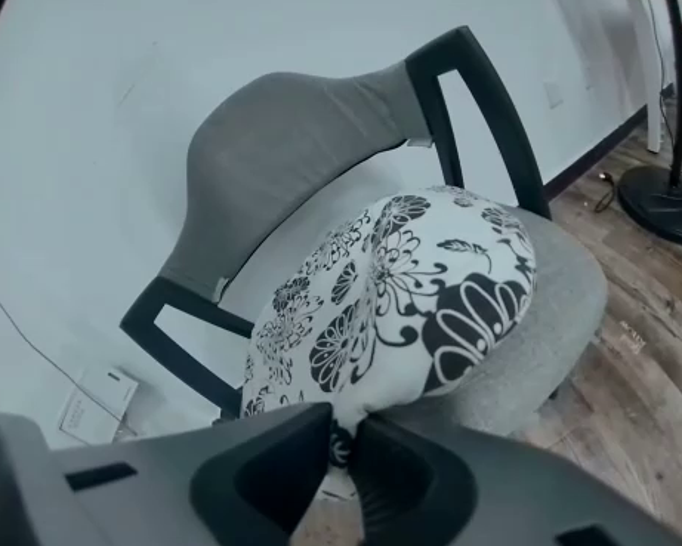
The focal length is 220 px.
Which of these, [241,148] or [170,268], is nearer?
[170,268]

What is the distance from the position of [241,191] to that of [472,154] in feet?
2.016

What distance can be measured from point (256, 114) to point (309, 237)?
0.320 meters

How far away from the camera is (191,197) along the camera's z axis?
1.244 ft

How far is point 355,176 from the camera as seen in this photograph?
0.543 meters

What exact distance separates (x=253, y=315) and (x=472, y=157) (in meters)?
0.818

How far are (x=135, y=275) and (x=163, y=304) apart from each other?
0.470 m

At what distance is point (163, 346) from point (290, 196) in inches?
13.85

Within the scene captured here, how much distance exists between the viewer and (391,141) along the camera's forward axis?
1.140 feet

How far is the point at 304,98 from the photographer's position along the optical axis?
35.3 cm

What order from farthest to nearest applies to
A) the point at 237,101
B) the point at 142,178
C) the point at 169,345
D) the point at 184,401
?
the point at 184,401 > the point at 142,178 > the point at 237,101 > the point at 169,345

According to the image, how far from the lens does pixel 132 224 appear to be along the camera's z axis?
0.479 metres

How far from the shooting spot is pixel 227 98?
375 mm

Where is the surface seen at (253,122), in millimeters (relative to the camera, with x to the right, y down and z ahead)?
(-166, -297, 378)

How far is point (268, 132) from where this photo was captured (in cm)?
38.7

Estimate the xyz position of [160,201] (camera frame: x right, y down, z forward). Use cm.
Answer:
(-46.6, -19.5, 47.6)

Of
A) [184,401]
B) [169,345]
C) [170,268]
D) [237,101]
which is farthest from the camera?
[184,401]

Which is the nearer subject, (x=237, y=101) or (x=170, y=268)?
(x=170, y=268)

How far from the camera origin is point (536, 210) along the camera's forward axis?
198mm

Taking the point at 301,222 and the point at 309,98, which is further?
the point at 301,222

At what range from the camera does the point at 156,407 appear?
0.700 metres

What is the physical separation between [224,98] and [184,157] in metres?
0.166

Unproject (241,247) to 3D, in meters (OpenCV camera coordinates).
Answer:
(-0.197, -0.052, 0.422)
